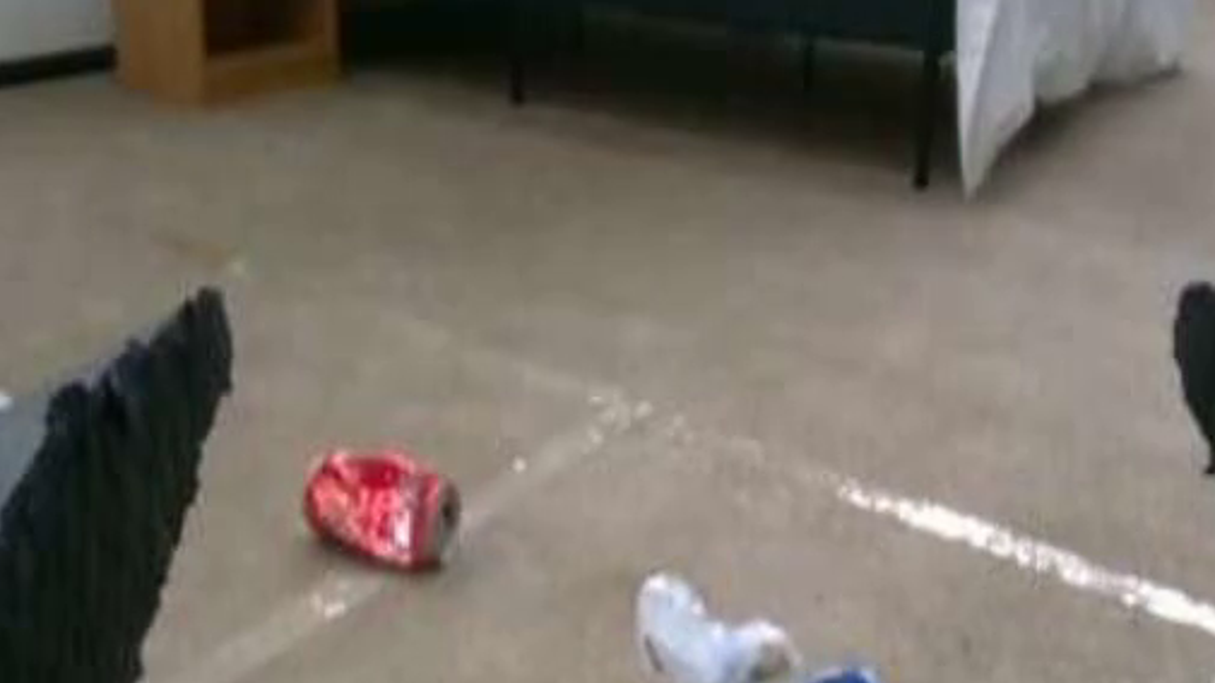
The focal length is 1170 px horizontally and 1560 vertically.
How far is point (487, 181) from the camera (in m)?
2.094
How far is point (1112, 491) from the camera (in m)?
1.163
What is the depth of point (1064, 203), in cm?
204.1
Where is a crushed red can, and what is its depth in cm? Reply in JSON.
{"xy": [374, 503], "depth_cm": 103.5}
